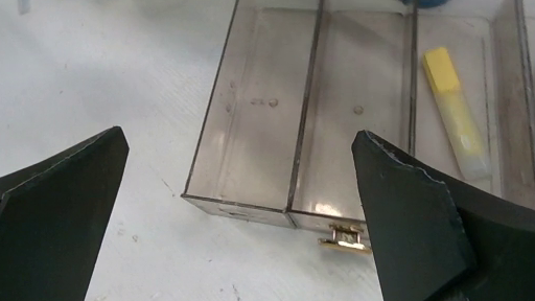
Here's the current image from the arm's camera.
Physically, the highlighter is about 0.117 m in length.
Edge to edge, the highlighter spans 0.024 m.
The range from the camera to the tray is 0.375 m.
